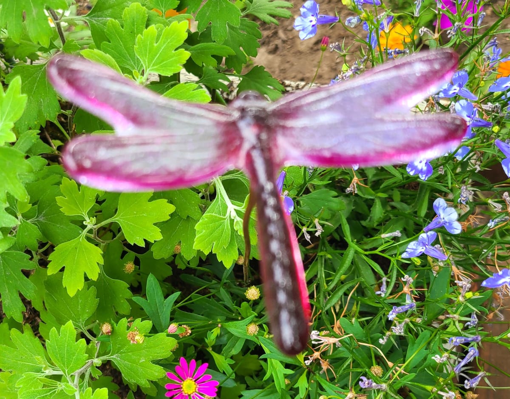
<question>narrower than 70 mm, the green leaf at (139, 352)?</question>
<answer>yes</answer>
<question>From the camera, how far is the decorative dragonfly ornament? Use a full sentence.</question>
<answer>The decorative dragonfly ornament lies at roughly 135 mm from the camera.</answer>
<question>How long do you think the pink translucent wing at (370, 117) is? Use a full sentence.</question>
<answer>The overall length of the pink translucent wing at (370, 117) works out to 46 mm.</answer>
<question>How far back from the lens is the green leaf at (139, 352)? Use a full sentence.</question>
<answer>The green leaf at (139, 352) sits 236 mm from the camera.</answer>
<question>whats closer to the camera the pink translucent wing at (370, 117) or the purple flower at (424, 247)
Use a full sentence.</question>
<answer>Looking at the pink translucent wing at (370, 117) and the purple flower at (424, 247), what sits nearer the lens is the pink translucent wing.</answer>
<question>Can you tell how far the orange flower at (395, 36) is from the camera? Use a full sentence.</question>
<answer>The orange flower at (395, 36) has a depth from the camera of 396 mm.</answer>
